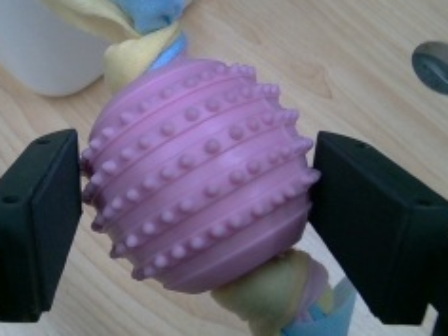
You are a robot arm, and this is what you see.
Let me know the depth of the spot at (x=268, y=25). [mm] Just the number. 328
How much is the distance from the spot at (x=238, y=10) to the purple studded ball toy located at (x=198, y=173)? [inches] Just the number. 10.8
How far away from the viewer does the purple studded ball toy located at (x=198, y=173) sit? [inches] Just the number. 3.3
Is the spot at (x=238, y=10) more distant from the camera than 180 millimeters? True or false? true
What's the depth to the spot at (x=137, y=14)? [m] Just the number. 0.100
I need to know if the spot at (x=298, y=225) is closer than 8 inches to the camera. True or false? true
